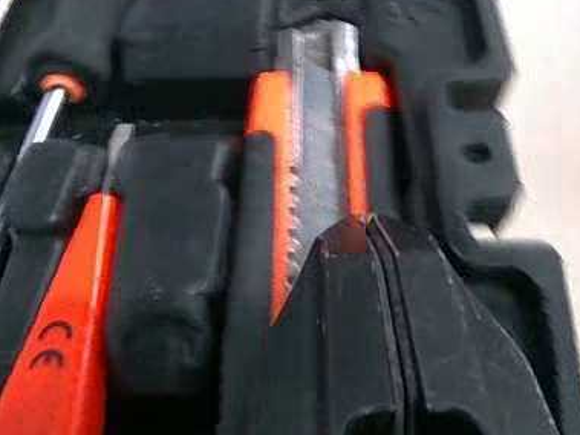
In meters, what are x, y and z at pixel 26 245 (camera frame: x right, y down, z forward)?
(-0.048, 0.005, 0.112)

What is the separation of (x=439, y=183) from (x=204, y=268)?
0.144 ft

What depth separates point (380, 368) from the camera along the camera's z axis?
0.200 feet

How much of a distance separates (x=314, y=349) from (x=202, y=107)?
0.085 metres

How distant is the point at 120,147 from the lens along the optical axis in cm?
12.3

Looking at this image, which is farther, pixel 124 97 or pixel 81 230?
pixel 124 97

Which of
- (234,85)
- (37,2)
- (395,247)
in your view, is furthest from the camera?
(37,2)

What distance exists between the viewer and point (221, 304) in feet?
0.336

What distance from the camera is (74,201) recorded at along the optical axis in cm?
11.5

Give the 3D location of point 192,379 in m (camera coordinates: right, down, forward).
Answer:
(-0.015, 0.025, 0.096)

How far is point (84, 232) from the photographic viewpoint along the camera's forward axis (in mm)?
108

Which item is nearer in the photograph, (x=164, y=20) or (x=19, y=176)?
(x=19, y=176)

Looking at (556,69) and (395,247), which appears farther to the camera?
(556,69)

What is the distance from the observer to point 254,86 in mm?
132

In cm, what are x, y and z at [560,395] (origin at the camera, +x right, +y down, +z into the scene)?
(3.8, 2.5, 8.4)

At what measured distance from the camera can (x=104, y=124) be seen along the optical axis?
0.138m

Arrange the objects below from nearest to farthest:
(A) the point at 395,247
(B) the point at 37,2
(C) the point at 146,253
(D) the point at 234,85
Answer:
(A) the point at 395,247 → (C) the point at 146,253 → (D) the point at 234,85 → (B) the point at 37,2

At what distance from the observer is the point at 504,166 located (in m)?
0.107

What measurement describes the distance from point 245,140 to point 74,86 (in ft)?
0.145

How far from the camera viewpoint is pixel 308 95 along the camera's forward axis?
5.02 inches

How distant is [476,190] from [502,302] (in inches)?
0.78
